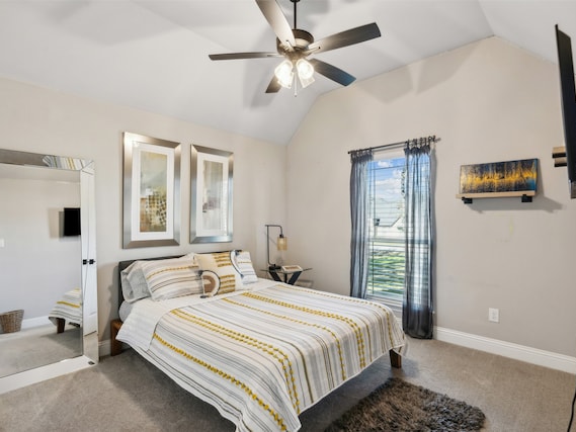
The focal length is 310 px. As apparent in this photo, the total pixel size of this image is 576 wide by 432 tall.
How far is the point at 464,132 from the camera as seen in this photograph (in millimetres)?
3135

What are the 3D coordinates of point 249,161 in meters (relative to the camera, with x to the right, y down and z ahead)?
(-0.54, -0.77, 4.39)

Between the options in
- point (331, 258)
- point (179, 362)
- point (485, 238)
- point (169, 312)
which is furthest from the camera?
point (331, 258)

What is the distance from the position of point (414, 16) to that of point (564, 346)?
3.10 m

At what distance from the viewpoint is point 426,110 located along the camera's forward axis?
3.38m

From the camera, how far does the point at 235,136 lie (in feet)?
13.9

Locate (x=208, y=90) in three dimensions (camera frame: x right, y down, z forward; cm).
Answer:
(-90, -141, 352)

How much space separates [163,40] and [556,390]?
431 centimetres

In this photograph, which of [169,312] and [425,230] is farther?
[425,230]

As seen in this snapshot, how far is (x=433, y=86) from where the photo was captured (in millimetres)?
3335

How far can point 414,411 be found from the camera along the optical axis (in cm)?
205

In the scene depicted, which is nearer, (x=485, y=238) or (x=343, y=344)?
(x=343, y=344)

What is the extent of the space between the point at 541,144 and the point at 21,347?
4.70 meters

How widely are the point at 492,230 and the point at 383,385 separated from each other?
70.9 inches

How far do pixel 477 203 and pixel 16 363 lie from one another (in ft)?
14.0

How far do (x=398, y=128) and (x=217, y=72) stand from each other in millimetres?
2130

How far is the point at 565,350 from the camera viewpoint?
8.54 feet

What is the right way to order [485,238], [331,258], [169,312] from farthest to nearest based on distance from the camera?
[331,258]
[485,238]
[169,312]

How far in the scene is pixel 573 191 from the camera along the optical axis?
1.25 meters

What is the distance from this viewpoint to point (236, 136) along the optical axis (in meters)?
4.25

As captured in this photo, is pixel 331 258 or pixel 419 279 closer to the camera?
pixel 419 279

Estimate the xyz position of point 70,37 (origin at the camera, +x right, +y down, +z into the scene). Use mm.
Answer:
(-1741, -1426, 2515)

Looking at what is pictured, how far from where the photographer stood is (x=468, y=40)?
10.0 feet
